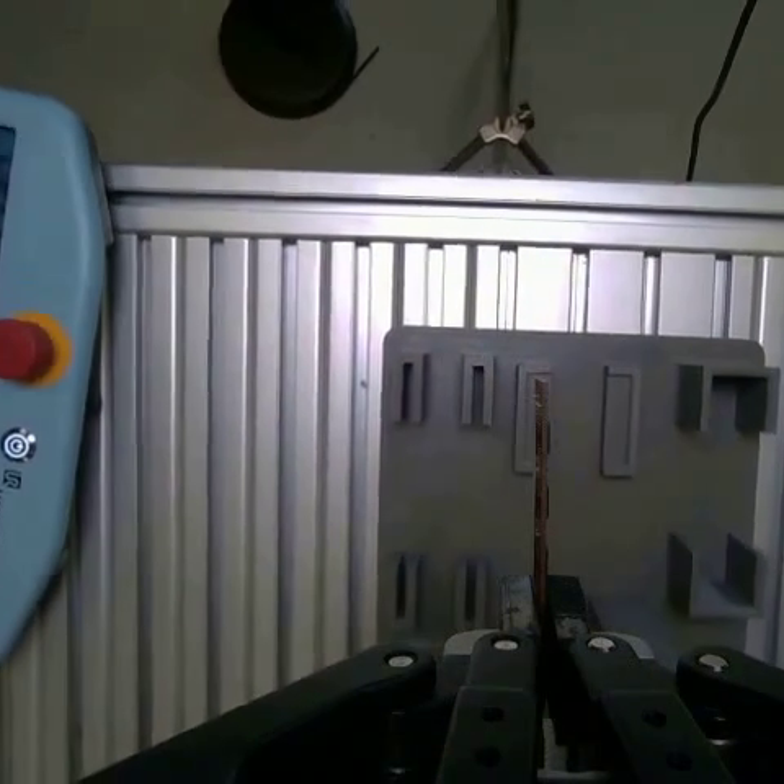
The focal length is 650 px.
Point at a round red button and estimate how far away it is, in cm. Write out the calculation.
Location: (13, 347)
Endpoints: (15, 319), (15, 381)
Apparent span = 381 − 319 = 62 px
Actual span ≈ 2.9 cm
Distance = focal length × actual span / apparent span = 650 × 2.9 / 62 = 30.4 cm
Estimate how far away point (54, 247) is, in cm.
31.5
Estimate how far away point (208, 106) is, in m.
1.132
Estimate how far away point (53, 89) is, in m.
1.141
